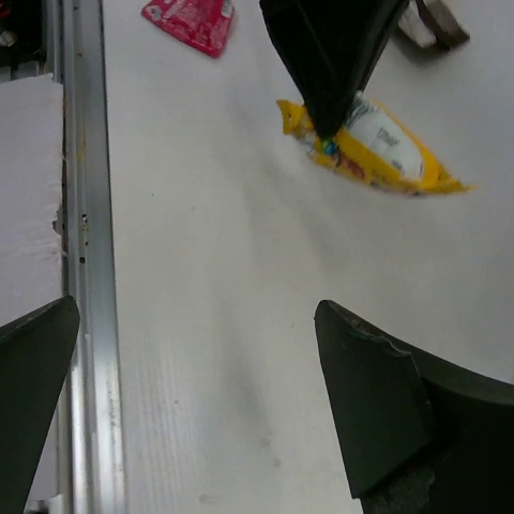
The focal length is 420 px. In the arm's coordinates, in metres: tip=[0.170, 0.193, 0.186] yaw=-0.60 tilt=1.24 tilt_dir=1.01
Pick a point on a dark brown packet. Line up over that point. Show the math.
Dark brown packet: pixel (433, 27)
Spot straight below the gripper: (232, 364)
Offset right in the image ≈ 0.181 m
Offset up in the image ≈ 0.286 m
Image right, in the arm's axes = (cos(yaw), sin(yaw)) = (cos(-0.60), sin(-0.60)) = (0.825, -0.565)
Image up, in the arm's axes = (-sin(yaw), cos(yaw)) = (0.565, 0.825)
Move = offset right × image right + offset up × image up = 0.181 × (0.825, -0.565) + 0.286 × (0.565, 0.825) = (0.311, 0.134) m
Goal = tip + move = (0.170, 0.193) + (0.311, 0.134) = (0.481, 0.327) m
Length of the move = √(0.311² + 0.134²) = 0.339 m
Lined up to begin with (within 0.02 m)? 0.339 ≥ 0.02, so no
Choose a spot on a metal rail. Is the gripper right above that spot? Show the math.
Metal rail: pixel (86, 214)
Spot straight below the gripper: (232, 364)
Offset right in the image ≈ -0.128 m
Offset up in the image ≈ 0.128 m
Image right, in the arm's axes = (cos(yaw), sin(yaw)) = (cos(-0.60), sin(-0.60)) = (0.825, -0.565)
Image up, in the arm's axes = (-sin(yaw), cos(yaw)) = (0.565, 0.825)
Move = offset right × image right + offset up × image up = -0.128 × (0.825, -0.565) + 0.128 × (0.565, 0.825) = (-0.033, 0.178) m
Goal = tip + move = (0.170, 0.193) + (-0.033, 0.178) = (0.137, 0.371) m
Length of the move = √((-0.033)² + 0.178²) = 0.181 m
Lined up (within 0.02 m)? 0.181 ≥ 0.02, so no
